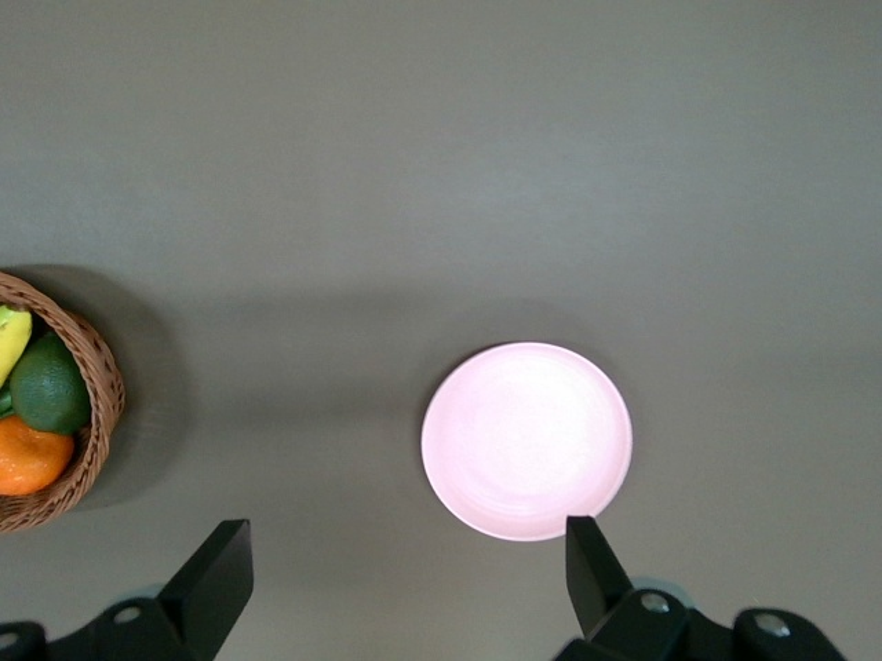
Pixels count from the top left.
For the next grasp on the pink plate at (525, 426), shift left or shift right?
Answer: Right, no doubt.
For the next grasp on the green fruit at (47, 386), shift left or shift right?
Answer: Left, no doubt.
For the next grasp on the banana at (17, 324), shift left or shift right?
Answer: Left, no doubt.
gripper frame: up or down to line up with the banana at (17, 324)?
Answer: In the end effector's frame, the vertical direction toward the banana at (17, 324) is up.
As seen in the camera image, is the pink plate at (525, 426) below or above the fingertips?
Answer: In the camera image, the pink plate at (525, 426) is above the fingertips.
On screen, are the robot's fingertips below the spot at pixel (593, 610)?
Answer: No.
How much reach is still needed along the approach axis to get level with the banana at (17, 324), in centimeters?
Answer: The banana at (17, 324): 27.8 cm.
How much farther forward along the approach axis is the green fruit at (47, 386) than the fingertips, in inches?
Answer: Roughly 11.3 in ahead of the tips.
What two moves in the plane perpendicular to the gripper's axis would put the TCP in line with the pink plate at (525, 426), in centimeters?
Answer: Go 9.3 cm to the right and 7.1 cm down.
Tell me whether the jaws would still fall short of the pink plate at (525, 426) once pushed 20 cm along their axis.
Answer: yes
